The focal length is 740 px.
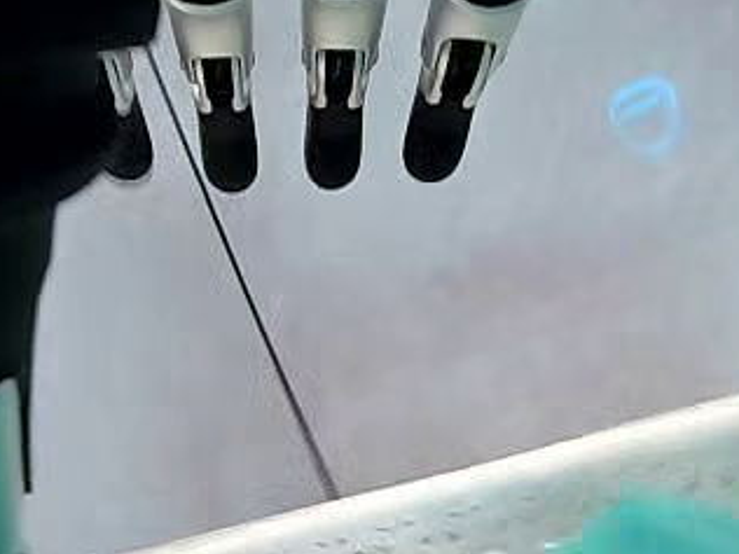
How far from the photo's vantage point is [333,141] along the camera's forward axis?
0.554 ft

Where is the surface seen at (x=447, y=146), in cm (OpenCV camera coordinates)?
(1.7, -2.7, 17.1)

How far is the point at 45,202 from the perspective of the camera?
5.9 cm

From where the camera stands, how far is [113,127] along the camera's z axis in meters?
0.065

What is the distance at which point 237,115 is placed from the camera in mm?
161

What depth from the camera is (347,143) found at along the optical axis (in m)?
0.170

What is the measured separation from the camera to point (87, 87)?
59mm

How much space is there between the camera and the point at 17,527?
7.0 cm

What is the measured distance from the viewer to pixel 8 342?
0.062 metres

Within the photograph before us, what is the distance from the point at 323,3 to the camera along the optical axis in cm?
13.9
